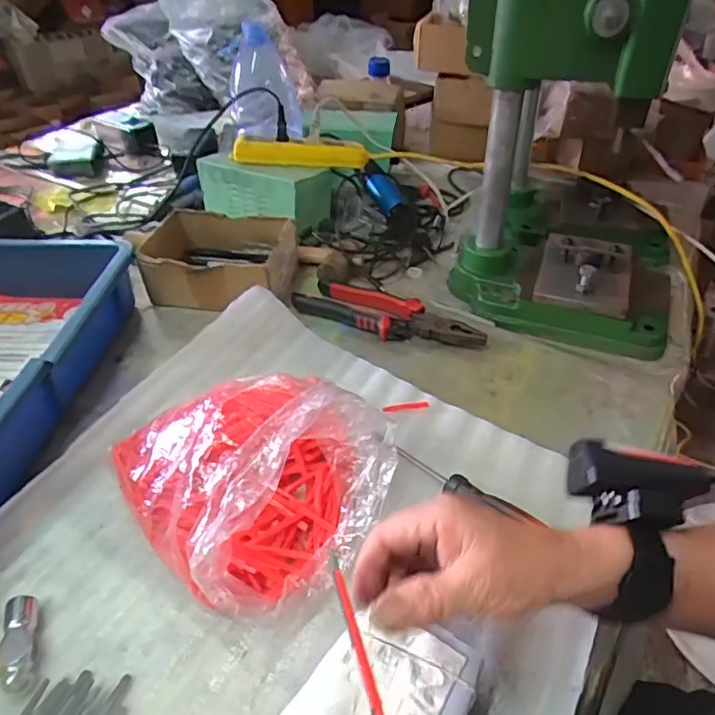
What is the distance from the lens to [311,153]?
77.4cm

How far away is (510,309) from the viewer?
2.121ft

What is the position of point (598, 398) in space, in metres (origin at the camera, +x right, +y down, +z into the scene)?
(0.235, 0.040, 0.532)

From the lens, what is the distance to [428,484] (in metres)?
0.461

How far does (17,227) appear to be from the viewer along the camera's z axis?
804 mm

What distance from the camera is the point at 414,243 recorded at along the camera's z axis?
2.661ft

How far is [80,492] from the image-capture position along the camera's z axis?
1.507 feet

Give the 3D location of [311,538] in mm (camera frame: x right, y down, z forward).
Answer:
(-35, 139, 423)

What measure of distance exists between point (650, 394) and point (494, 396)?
0.151 m

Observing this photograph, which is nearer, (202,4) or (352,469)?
(352,469)

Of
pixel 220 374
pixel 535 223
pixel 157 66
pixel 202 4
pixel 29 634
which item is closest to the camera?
pixel 29 634

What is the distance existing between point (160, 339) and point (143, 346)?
0.081ft

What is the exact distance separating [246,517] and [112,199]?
75.3cm

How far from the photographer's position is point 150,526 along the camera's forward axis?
41.4 cm

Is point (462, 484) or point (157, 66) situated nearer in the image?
point (462, 484)

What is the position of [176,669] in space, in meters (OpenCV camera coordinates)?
(-0.117, 0.204, 0.359)

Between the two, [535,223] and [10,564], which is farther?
[535,223]

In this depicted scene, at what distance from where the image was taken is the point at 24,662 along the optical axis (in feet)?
1.161

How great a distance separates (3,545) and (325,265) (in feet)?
1.421

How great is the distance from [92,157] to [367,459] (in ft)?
2.953

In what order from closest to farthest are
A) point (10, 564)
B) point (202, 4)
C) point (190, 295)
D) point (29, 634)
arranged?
point (29, 634) → point (10, 564) → point (190, 295) → point (202, 4)

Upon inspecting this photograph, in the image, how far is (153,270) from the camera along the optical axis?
0.652 meters

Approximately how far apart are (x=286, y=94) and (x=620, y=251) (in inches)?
20.64
